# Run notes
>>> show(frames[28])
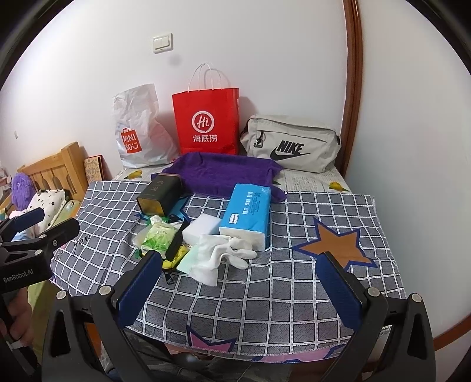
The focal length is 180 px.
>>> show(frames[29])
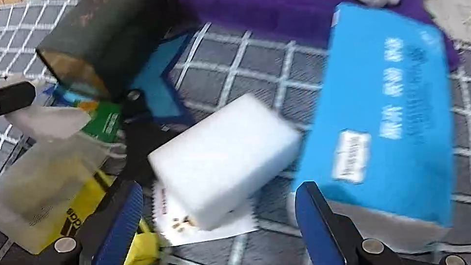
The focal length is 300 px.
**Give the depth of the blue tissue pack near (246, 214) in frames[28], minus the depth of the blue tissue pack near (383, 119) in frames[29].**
22 cm.

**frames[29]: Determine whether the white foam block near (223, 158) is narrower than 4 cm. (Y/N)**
N.

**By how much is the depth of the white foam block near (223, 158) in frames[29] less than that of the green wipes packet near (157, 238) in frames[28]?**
15 cm.

